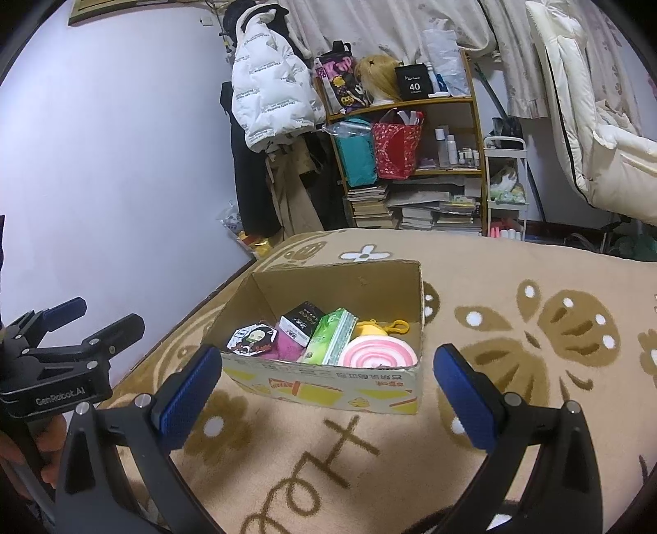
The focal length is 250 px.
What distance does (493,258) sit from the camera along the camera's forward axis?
0.419m

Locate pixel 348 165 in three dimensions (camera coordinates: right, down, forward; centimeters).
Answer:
(9.6, -49.8, 110.7)

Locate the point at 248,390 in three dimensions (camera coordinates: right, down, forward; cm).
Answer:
(-11.3, 16.7, 31.9)

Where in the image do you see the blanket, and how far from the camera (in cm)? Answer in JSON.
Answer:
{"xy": [515, 386], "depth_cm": 21.9}

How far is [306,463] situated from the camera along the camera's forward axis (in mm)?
225

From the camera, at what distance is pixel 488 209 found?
0.948m

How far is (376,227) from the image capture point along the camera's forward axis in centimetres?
127.8

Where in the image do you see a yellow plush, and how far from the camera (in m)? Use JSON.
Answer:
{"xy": [375, 328], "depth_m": 0.303}

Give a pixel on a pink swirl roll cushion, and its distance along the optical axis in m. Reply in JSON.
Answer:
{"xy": [380, 353], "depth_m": 0.229}

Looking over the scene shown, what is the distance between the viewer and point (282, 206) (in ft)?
4.157

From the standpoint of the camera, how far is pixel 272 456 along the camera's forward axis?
9.32 inches

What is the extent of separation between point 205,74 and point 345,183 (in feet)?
3.597

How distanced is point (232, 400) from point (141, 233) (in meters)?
1.056

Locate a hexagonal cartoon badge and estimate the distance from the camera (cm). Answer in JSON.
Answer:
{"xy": [250, 339], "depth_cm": 30.8}

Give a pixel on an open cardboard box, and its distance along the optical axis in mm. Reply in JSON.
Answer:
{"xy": [328, 386], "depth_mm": 233}

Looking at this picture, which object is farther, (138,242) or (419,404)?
(138,242)

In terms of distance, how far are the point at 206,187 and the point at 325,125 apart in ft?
2.308

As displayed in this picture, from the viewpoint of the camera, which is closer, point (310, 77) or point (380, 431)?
point (380, 431)

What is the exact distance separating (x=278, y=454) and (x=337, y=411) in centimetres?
9.1

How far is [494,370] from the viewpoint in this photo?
248mm

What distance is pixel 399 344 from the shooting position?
230 millimetres

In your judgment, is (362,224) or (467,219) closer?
(467,219)

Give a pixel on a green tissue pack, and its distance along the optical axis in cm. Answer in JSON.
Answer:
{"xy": [331, 334], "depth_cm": 26.8}
